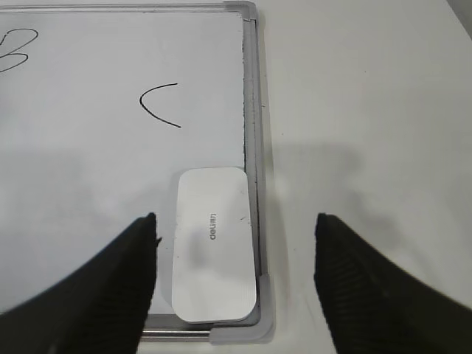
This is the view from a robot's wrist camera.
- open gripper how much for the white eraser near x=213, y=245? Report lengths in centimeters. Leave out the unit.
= 6.0
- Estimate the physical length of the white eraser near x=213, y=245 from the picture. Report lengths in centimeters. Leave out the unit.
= 13.2
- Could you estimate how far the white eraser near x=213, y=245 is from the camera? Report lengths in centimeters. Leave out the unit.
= 27.9
